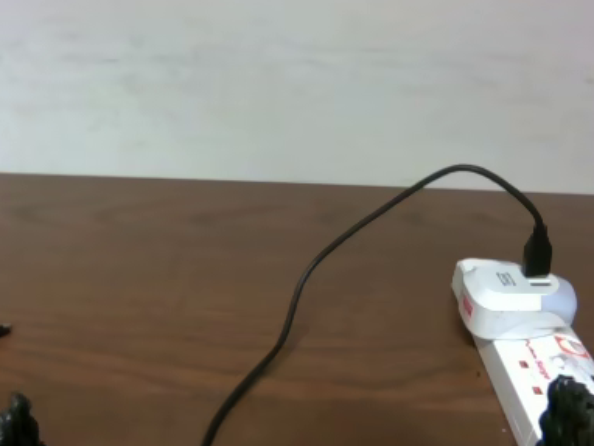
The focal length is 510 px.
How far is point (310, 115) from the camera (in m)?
0.581
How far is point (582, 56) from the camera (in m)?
0.530
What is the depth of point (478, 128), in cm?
57.5
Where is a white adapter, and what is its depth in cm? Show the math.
Location: (518, 310)
Edge pixels: (493, 383), (582, 345)
Span in pixels = sqrt((582 - 493)^2 + (383 - 345)^2) = 97 px
Real span: about 6.6 cm
Depth = focal length * real span / span in pixels = 510 * 6.6 / 97 = 34.7 cm
